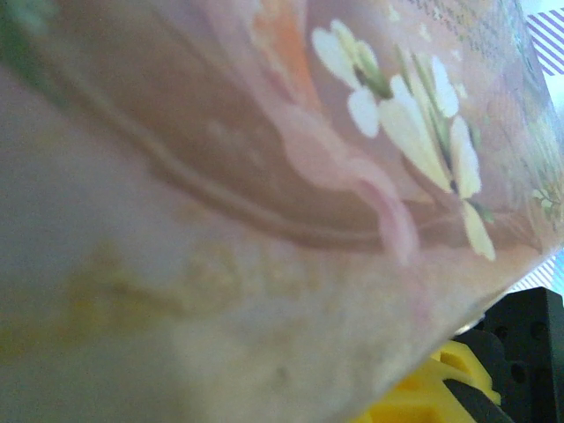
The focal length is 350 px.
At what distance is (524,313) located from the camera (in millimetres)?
126

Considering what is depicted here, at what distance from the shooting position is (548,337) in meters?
0.12

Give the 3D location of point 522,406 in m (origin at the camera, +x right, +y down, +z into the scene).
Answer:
(0.081, 0.064, 0.113)

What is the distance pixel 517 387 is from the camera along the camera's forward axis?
11.5cm

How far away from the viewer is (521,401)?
11.4 cm

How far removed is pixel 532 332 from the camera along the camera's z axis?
121 millimetres

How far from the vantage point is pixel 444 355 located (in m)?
0.11

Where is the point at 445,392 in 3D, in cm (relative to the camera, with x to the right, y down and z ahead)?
(2.9, 3.1, 5.8)

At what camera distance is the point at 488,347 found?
4.51 inches

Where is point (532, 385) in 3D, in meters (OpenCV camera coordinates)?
(0.087, 0.059, 0.116)

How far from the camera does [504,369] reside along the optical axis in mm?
115

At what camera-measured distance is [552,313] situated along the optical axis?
0.399 ft
